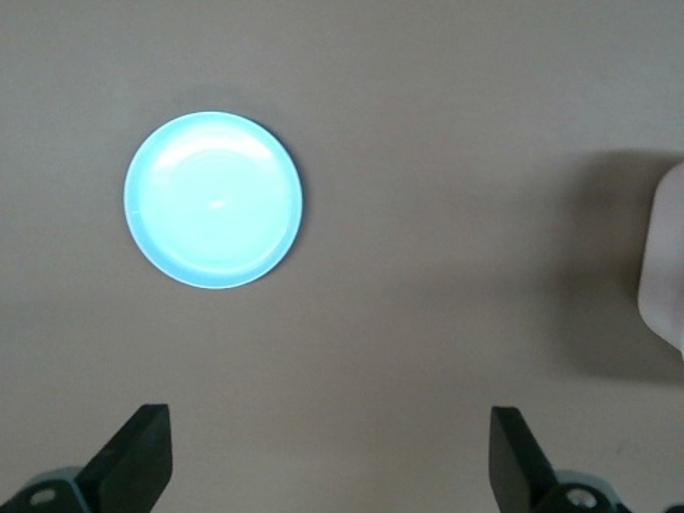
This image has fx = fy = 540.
A string stretched from pixel 357,3 to pixel 143,373 would measure 46.8 cm.
Between pixel 435,503 and pixel 16,499, the one more in the foreground is pixel 16,499.
The segment joining pixel 435,503 and pixel 623,186 has a length of 41.8 cm.
In camera coordinates, pixel 357,3 has a depth of 54.7 cm.
The z-distance from the camera to pixel 185,49 is 56.3 cm.
